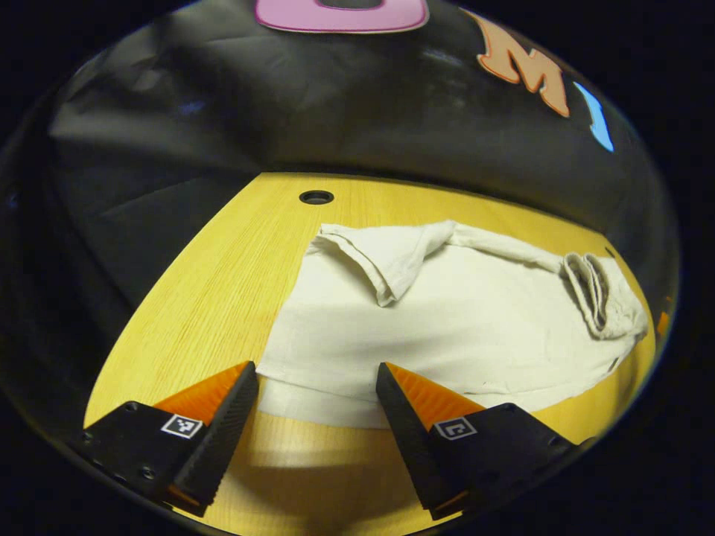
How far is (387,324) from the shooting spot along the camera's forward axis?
0.584 feet

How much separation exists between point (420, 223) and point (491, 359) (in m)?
0.228

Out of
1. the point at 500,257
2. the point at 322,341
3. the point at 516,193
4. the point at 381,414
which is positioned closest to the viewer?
the point at 381,414

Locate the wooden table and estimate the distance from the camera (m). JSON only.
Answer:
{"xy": [202, 298], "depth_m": 0.176}

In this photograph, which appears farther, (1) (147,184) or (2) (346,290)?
(1) (147,184)

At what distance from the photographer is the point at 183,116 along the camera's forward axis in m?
0.244

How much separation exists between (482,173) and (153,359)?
1.985 ft

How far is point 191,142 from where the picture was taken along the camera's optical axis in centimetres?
29.4

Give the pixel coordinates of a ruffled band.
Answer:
[593, 295]

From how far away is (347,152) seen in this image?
386mm

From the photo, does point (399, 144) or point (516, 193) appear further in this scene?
point (516, 193)

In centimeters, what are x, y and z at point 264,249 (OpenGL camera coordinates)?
(-9.8, 2.3, -23.9)

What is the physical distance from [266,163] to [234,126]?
0.354ft

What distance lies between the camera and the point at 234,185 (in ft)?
1.342

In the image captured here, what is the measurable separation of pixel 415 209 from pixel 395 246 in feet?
0.637

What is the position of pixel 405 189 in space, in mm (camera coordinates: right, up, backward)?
(95, 168, -425)

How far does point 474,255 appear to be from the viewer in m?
0.261

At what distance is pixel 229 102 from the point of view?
0.257 m

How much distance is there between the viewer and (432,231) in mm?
221
